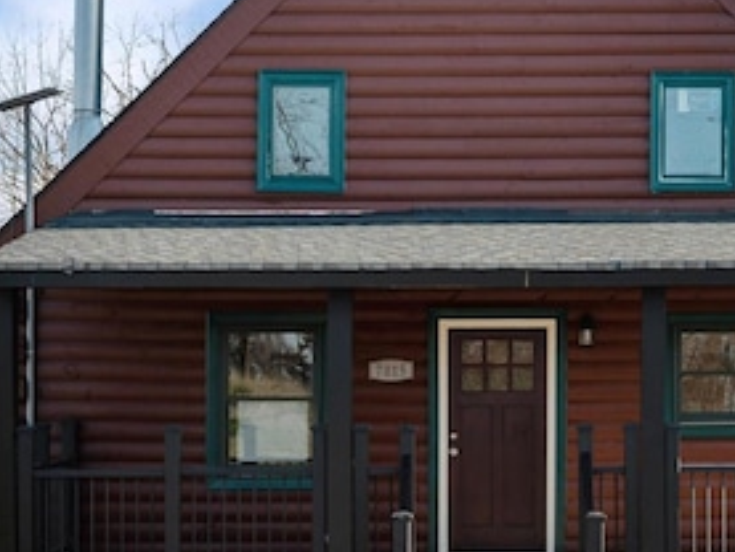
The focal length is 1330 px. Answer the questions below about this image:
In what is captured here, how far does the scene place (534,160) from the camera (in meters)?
12.7

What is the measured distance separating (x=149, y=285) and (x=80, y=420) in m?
2.53

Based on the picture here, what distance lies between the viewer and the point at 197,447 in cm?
1280

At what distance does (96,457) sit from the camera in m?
13.0

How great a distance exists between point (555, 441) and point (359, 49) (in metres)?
4.19

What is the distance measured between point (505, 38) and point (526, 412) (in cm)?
360

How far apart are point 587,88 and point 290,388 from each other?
4044 mm

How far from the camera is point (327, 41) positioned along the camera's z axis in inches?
502

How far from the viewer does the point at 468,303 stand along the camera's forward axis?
12.7 metres

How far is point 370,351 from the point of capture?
12751mm

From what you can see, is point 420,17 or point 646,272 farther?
point 420,17

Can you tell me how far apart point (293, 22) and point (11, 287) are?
12.2 feet

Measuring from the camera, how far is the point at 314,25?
1274 centimetres

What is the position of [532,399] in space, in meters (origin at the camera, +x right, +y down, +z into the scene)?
(1.58, 1.18, 12.66)

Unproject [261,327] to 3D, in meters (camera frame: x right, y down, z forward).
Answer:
(-1.00, 0.49, 12.80)

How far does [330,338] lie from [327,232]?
1.38 m

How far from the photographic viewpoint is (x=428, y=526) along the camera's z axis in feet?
41.3

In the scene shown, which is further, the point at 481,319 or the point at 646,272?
the point at 481,319

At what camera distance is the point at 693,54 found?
12565 millimetres

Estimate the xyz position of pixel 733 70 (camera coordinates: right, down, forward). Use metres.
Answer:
(3.52, -1.98, 12.54)
